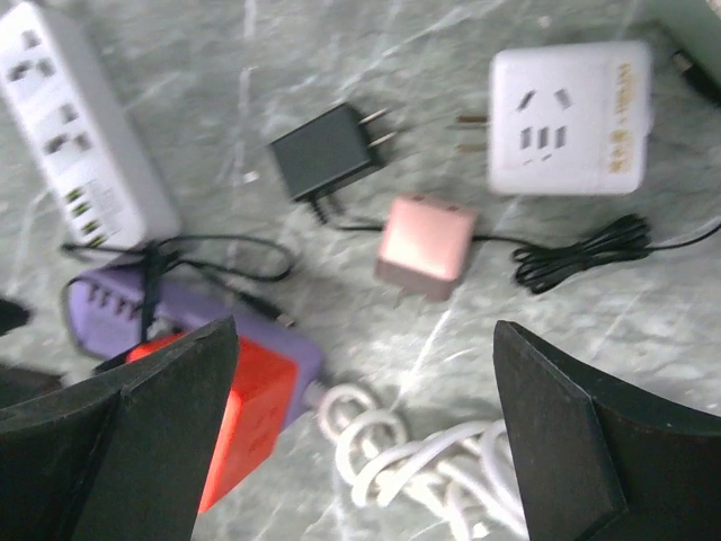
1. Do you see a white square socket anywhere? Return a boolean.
True
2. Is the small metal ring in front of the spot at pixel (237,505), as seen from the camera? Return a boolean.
No small metal ring visible
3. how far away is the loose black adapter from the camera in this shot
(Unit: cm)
Roughly 24.7 cm
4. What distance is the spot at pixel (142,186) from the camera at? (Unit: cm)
Roughly 29.8 cm
